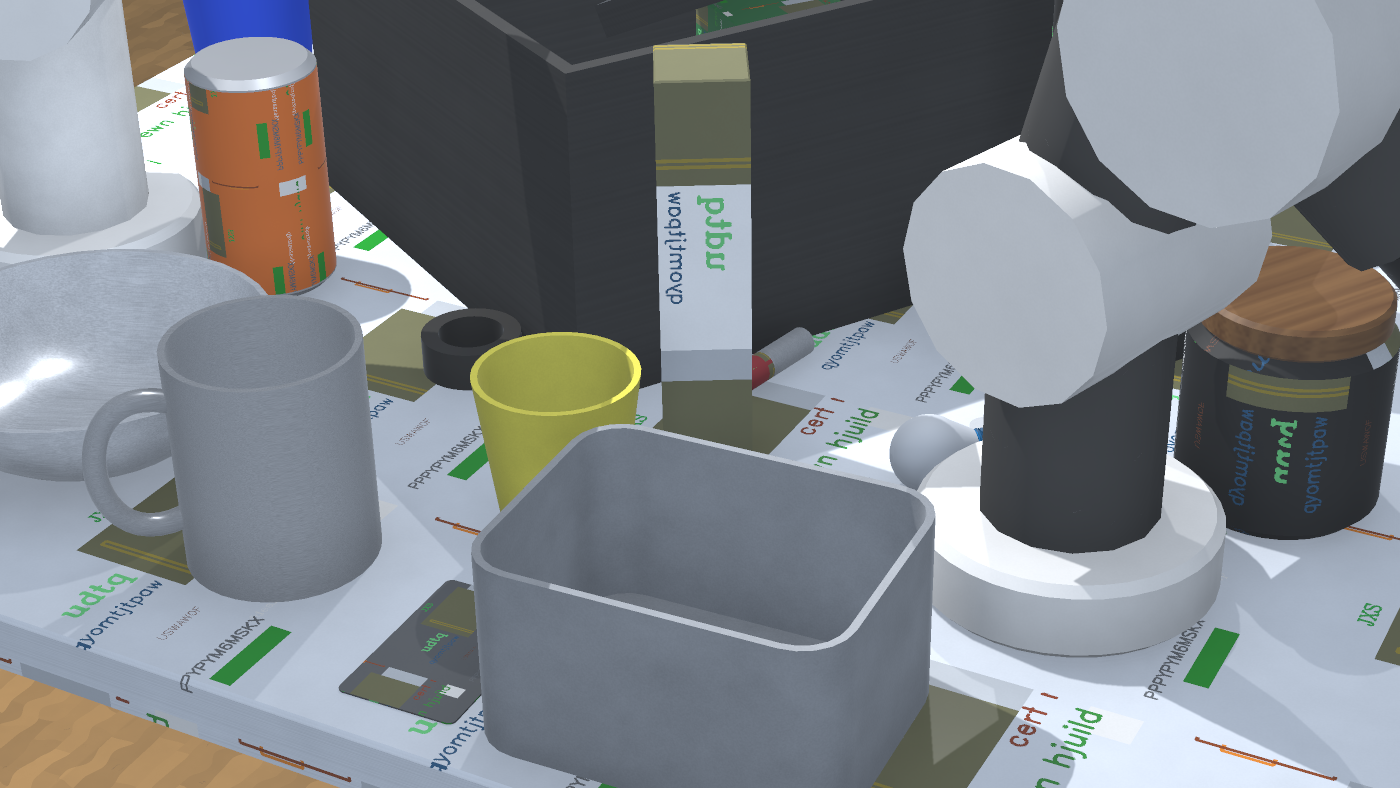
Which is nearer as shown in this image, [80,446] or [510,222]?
[80,446]

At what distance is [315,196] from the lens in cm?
124.6

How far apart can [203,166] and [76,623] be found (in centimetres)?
30.4

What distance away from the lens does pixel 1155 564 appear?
976 mm

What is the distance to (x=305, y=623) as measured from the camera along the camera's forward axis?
3.314 ft

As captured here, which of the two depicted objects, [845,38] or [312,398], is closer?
[312,398]

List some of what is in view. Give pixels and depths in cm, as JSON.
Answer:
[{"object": "mug", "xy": [258, 449], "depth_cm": 98.7}]

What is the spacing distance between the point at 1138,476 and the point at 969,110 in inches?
11.65

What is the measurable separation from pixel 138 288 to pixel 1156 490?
511 mm

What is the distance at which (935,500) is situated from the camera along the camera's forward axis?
1020 millimetres

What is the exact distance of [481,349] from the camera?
117.3 cm

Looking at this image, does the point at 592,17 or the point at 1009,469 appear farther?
the point at 592,17

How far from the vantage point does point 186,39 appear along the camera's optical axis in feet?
11.51

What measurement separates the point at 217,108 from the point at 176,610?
0.30 m

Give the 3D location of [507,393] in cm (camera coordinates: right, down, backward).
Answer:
(-8.3, 0.0, -105.4)

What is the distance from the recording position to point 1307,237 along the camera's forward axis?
1.31 metres

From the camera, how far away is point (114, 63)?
4.035 ft

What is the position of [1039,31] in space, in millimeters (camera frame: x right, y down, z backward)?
(168, -180, -1212)
